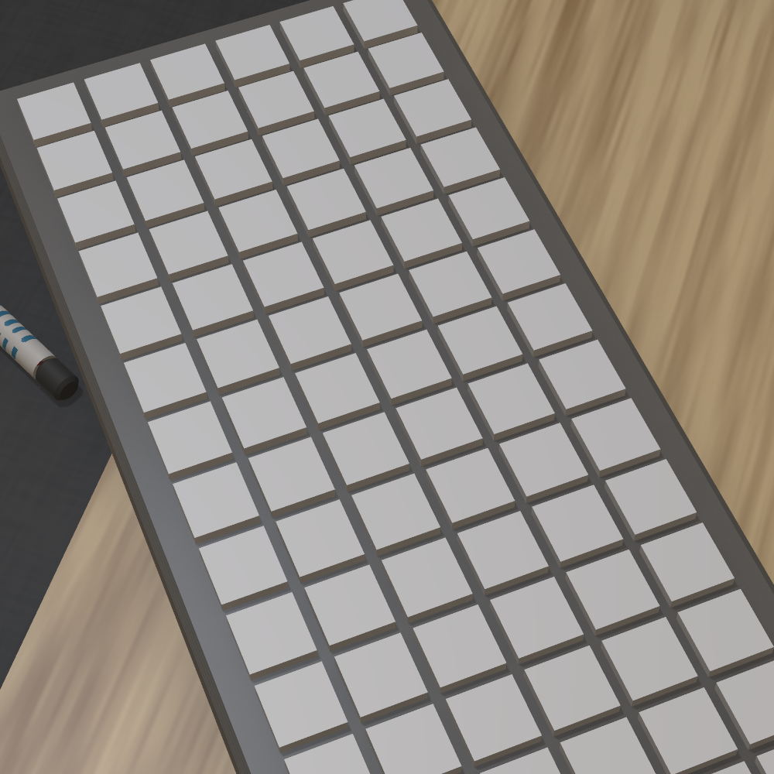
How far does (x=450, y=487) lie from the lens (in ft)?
1.572

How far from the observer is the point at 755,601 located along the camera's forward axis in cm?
46.4

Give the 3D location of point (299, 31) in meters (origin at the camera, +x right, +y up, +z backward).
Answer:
(-0.024, 0.099, -0.565)

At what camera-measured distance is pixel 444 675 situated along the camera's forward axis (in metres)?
0.451

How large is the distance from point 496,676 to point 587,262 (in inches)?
5.20

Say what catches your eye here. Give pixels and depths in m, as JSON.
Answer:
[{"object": "keyboard", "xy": [384, 413], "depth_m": 0.491}]

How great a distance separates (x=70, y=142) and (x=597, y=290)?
14.6 centimetres

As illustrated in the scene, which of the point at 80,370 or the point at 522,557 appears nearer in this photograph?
the point at 522,557

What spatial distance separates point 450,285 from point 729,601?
11.0cm

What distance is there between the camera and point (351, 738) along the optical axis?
1.452 ft

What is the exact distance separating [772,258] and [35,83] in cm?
20.6

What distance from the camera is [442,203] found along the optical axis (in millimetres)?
532

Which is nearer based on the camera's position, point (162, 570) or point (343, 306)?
point (162, 570)

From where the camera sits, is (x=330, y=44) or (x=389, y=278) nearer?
(x=389, y=278)

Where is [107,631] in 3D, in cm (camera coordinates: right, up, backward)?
(-6.6, -5.8, -47.7)

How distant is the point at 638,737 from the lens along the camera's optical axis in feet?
1.461

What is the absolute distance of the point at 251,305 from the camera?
514mm

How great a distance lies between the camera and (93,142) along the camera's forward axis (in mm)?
542
